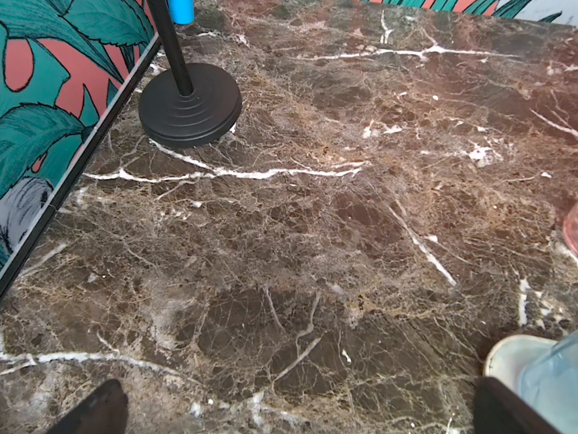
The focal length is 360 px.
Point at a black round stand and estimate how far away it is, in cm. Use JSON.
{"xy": [182, 120], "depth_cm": 37.5}
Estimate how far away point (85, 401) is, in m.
0.083
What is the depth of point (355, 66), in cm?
44.3
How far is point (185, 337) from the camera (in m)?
0.280
